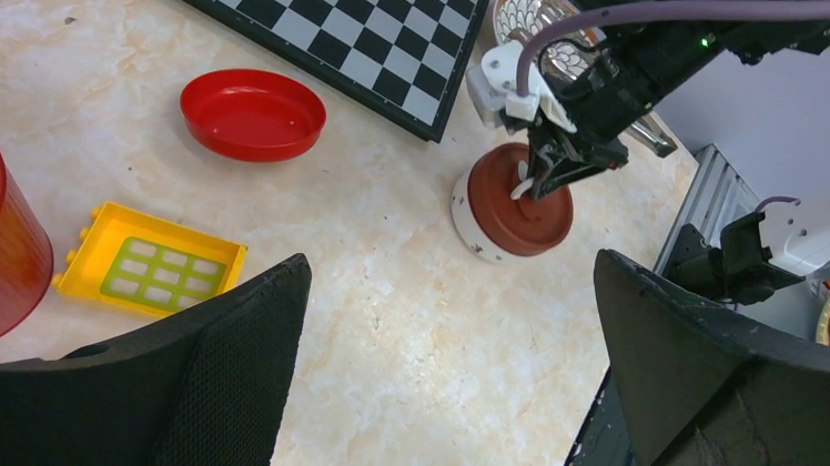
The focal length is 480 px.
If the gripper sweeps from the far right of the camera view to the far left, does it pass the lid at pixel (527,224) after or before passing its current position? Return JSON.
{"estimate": "before"}

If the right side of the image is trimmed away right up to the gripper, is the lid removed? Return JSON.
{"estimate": "yes"}

